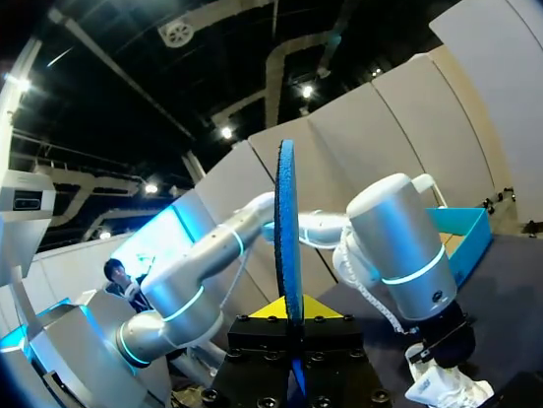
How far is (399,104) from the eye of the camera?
1656mm

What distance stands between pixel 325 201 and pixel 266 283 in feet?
3.369

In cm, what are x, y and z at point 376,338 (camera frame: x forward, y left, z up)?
(49.7, -32.5, -42.9)

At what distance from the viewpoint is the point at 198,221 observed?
204.9cm

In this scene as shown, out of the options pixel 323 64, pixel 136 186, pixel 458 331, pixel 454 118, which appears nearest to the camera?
pixel 458 331

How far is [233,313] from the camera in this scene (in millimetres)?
1966

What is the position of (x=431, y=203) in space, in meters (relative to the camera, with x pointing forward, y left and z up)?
(1.722, -1.680, 0.038)

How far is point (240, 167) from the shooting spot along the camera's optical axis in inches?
71.77

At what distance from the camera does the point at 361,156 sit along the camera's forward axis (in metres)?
1.922

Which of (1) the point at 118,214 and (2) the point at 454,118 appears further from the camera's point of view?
(1) the point at 118,214

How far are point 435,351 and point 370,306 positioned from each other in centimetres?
56.4

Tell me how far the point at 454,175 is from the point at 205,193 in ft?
8.692

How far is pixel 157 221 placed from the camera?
187.2cm

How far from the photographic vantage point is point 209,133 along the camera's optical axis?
5.427m

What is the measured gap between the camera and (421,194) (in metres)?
1.748

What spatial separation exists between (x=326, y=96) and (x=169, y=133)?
4117mm

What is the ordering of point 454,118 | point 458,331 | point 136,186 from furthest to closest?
point 136,186 > point 454,118 > point 458,331

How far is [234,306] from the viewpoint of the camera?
199.5 cm

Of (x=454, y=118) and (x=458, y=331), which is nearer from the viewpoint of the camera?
(x=458, y=331)

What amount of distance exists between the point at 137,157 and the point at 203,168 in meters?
1.966

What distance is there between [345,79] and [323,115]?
3755 millimetres

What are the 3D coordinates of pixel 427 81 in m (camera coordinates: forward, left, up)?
(1.416, -1.549, 1.343)

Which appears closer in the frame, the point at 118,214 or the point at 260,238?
the point at 260,238
